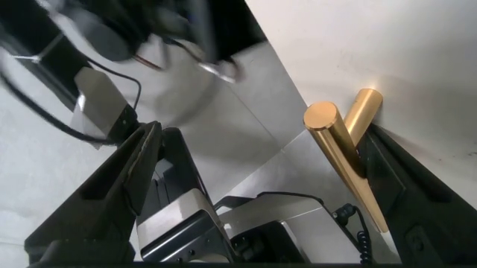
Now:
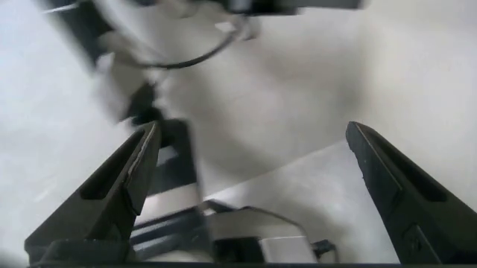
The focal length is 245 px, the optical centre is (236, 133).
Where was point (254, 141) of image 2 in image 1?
[255, 124]
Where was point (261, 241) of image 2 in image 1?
[282, 223]
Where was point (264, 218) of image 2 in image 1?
[282, 199]
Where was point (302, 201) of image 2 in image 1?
[319, 170]
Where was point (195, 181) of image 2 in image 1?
[197, 187]
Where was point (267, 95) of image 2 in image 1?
[252, 75]
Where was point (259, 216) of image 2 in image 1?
[275, 198]
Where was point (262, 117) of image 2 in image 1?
[255, 99]
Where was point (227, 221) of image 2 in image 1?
[246, 211]
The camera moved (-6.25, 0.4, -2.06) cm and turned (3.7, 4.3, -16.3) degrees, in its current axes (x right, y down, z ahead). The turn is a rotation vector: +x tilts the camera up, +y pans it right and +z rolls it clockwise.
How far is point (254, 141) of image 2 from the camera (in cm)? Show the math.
Same point in image 1: (255, 124)
Lens distortion: small
Corrected for the turn = (255, 124) rotated by (-3.7, -4.3, 16.3) degrees = (236, 143)
Parallax in x = 236 - 254 = -18 px
Pixels from centre = 236 - 236 = 0 px
Depth = (focal length * move right - pixels from centre * move ahead) / parallax = (245 * (-6.25) - 0 * (-2.06)) / (-18) = (-1531.25 - 0) / (-18) = -1531.25 / (-18) = 85.1 cm
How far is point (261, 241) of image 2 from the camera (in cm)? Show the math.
Same point in image 1: (282, 223)
Lens distortion: small
Corrected for the turn = (282, 223) rotated by (-3.7, -4.3, 16.3) degrees = (235, 247)
Parallax in x = 235 - 261 = -26 px
Pixels from centre = 235 - 236 = -1 px
Depth = (focal length * move right - pixels from centre * move ahead) / parallax = (245 * (-6.25) - (-1) * (-2.06)) / (-26) = (-1531.25 - 2.06) / (-26) = -1533.31 / (-26) = 59.0 cm
